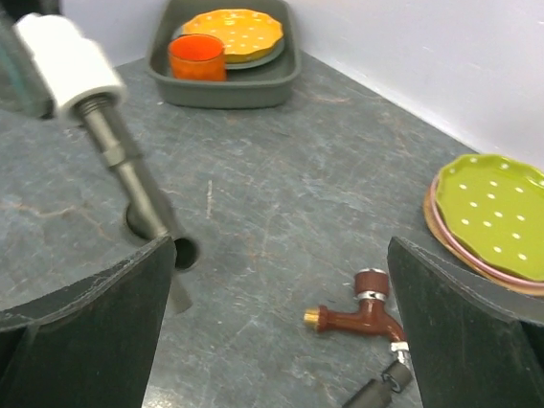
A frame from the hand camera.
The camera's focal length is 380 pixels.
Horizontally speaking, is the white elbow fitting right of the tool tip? no
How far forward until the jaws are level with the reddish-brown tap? about 7 cm
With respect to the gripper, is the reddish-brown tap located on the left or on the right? right
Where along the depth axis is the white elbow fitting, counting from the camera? about 18 cm
